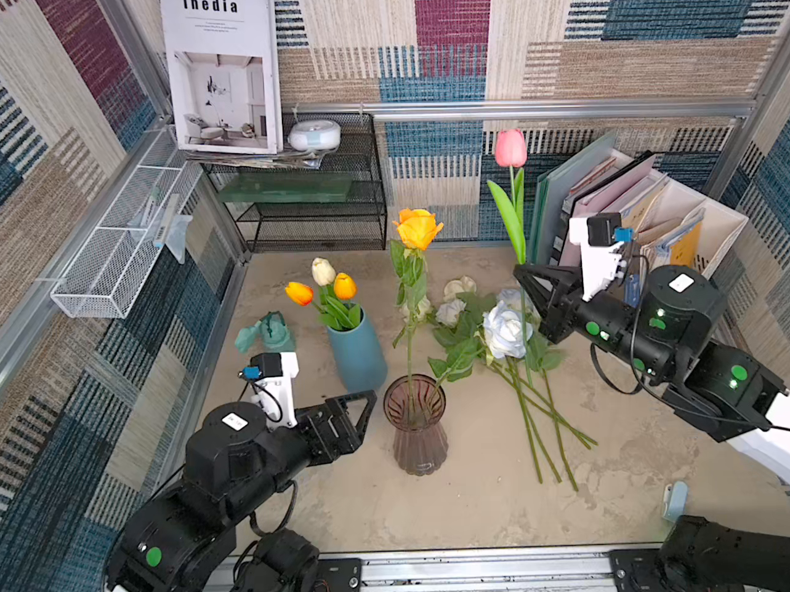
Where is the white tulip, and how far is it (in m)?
(323, 272), 0.746 m
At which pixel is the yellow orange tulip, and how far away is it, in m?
(345, 287), 0.722 m
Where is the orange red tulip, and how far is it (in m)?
(302, 294), 0.743 m
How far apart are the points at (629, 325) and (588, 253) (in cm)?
8.5
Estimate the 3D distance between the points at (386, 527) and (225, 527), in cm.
42.8
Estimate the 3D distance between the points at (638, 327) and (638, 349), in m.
0.041
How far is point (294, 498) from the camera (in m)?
0.537
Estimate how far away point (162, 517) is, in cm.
42.9
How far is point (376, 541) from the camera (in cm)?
79.6
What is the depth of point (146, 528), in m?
0.419
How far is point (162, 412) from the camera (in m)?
0.922
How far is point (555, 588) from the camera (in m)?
0.749
